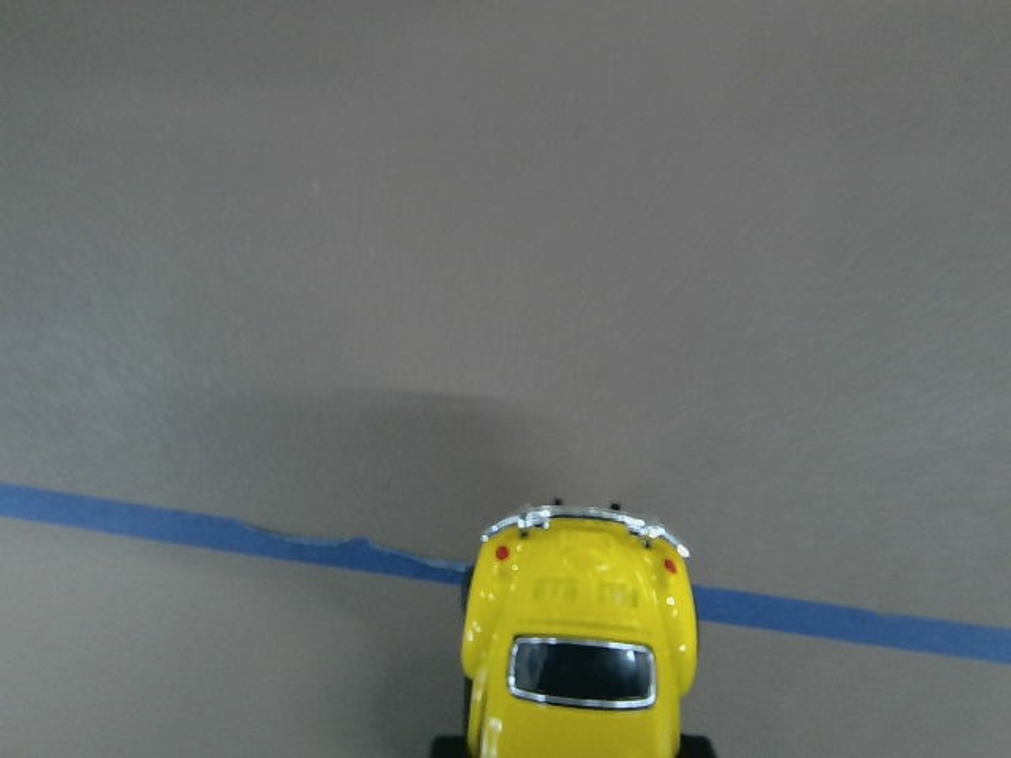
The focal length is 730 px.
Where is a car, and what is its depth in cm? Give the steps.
Pixel: (580, 624)
Opposite edges: (463, 630), (697, 630)
Size in pixels = 697 - 463 = 234 px
Real size ~ 4.8 cm
Depth = focal length * real size / size in pixels = 730 * 4.8 / 234 = 15.0 cm
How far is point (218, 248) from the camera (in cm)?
23.0
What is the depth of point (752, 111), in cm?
22.5
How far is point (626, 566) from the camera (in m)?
0.149
